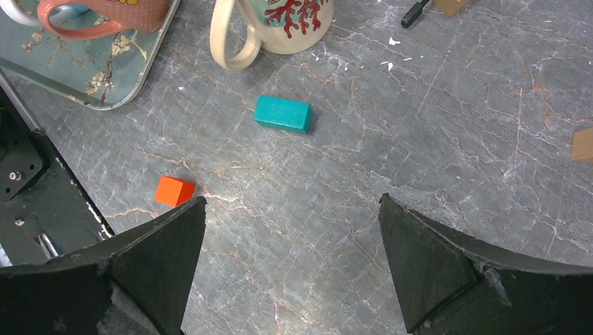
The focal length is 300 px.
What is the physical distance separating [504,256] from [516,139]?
24.3 centimetres

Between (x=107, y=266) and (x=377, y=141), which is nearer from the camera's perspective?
(x=107, y=266)

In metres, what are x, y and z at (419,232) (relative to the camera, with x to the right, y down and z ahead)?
(0.041, 0.021, 0.101)

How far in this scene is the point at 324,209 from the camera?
28.9 cm

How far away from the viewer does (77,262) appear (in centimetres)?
7.0

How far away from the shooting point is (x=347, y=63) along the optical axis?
30.0 cm

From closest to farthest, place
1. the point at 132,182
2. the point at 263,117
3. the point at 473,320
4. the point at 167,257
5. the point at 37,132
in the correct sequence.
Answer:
the point at 473,320 < the point at 167,257 < the point at 263,117 < the point at 132,182 < the point at 37,132

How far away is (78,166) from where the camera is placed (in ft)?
1.13

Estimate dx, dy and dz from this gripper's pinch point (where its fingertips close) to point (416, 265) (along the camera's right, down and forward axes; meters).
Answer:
(0.043, 0.017, -0.046)

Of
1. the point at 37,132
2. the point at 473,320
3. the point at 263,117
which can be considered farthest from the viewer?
the point at 37,132

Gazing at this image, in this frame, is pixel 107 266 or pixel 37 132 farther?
pixel 37 132

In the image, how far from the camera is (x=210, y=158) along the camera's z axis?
316 mm

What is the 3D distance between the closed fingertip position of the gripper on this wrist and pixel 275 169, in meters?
0.15

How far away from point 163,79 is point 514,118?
35.4cm

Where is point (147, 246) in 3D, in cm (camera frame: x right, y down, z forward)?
(-4.4, 2.3, 9.0)

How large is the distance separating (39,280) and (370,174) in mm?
260

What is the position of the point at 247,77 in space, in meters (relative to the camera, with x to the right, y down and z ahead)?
(-0.050, -0.096, 0.319)

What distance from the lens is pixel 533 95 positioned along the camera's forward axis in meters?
0.27

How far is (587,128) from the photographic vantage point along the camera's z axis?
256 mm

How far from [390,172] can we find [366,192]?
29mm

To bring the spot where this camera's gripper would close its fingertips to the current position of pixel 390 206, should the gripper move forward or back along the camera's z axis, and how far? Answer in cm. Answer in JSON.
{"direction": "back", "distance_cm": 1.9}

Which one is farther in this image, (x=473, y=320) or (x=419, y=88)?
(x=419, y=88)

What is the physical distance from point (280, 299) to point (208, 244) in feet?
0.29

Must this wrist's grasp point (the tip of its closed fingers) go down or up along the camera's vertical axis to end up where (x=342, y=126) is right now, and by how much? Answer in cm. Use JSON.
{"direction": "up", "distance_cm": 5.8}

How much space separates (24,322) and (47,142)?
39.3cm

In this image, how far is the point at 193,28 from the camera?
337 millimetres

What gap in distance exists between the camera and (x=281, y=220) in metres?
0.30
